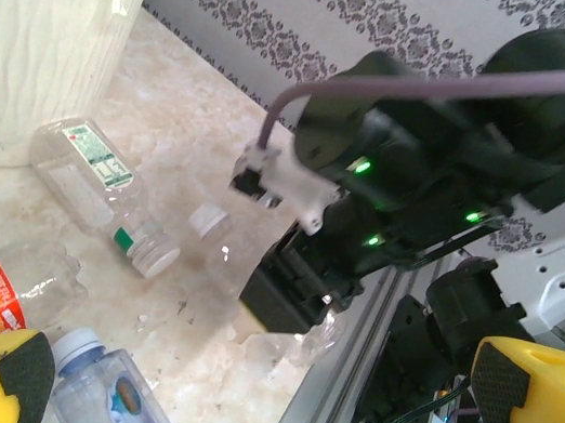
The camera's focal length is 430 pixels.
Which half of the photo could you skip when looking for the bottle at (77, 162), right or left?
right
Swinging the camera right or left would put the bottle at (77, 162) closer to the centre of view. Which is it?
left
